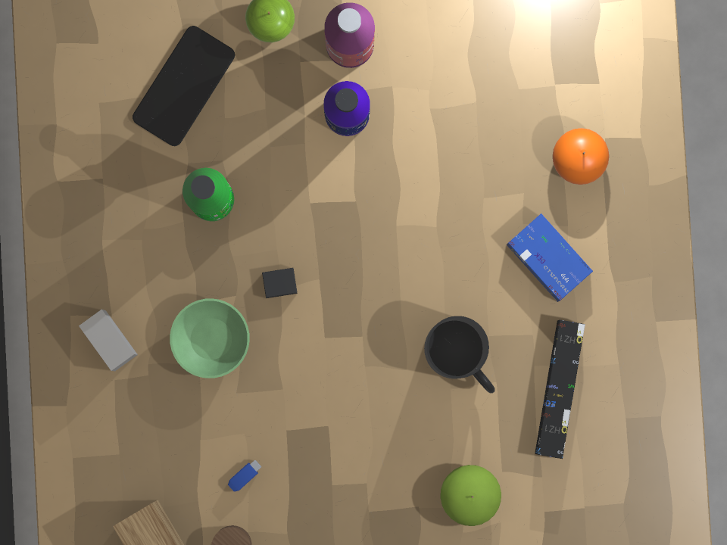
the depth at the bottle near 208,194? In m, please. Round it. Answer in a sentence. The distance from the camera to the bottle near 208,194 is 2.7 m.
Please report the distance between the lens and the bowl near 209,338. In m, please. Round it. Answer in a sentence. The distance between the lens and the bowl near 209,338 is 2.9 m.
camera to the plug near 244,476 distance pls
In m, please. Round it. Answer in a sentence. The estimated depth of the plug near 244,476 from the camera is 2.9 m.
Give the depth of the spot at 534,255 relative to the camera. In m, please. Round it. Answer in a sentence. From where the picture was taken, the spot at 534,255 is about 2.9 m away.
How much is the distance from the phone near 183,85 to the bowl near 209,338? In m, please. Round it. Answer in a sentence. Measured in 3D, the distance from the phone near 183,85 to the bowl near 209,338 is 0.3 m.
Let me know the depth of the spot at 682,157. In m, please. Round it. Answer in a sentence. From the viewpoint of this photo, the spot at 682,157 is 2.9 m away.
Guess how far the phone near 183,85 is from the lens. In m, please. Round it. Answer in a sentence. Measured from the camera, the phone near 183,85 is 2.9 m away.
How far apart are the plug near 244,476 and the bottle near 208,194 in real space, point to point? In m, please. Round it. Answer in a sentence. A straight line from the plug near 244,476 to the bottle near 208,194 would be 0.4 m long.
